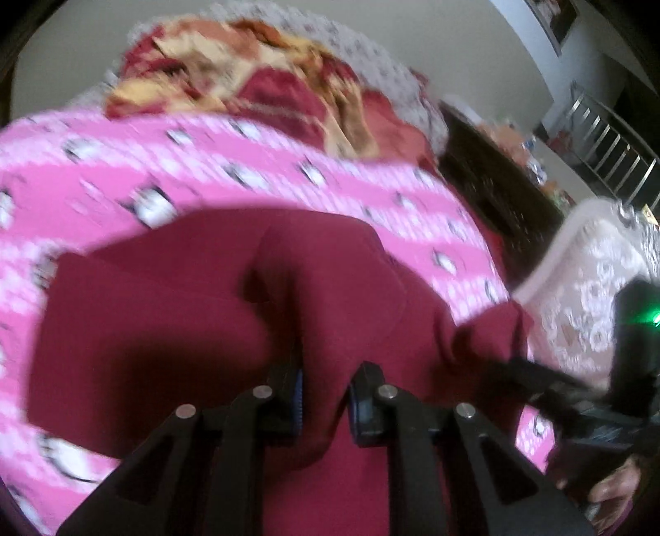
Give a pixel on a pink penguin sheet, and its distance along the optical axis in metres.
(247, 165), 0.268 m
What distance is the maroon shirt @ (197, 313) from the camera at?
0.130 m
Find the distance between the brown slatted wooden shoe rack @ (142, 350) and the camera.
not in view
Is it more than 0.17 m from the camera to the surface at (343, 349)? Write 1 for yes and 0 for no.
0
